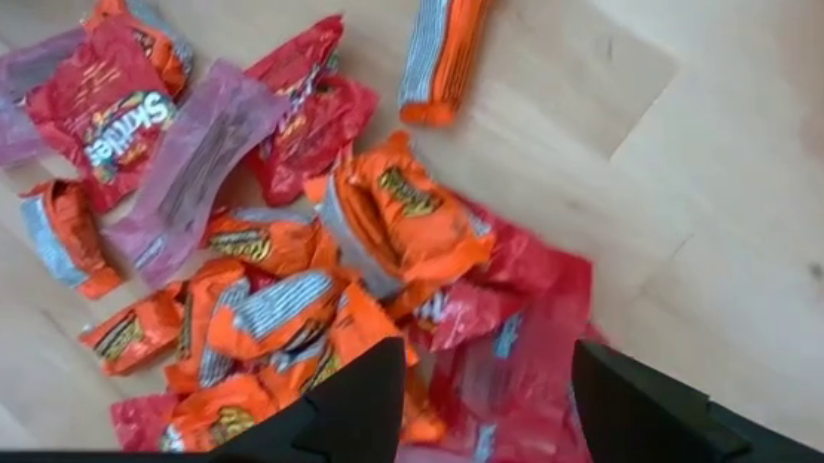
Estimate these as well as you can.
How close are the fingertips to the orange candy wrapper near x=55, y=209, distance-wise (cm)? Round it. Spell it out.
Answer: twenty-seven centimetres
